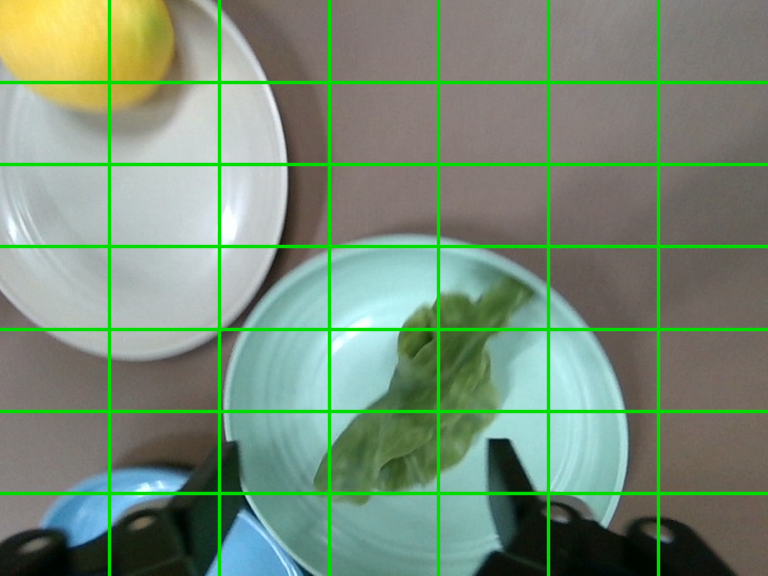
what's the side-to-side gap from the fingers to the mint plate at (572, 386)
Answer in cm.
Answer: 10 cm to the right.
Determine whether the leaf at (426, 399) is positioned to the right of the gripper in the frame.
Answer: Yep.
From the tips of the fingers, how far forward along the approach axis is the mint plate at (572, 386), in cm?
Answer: 8 cm.
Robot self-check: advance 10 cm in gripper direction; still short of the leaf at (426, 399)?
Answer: Nope.
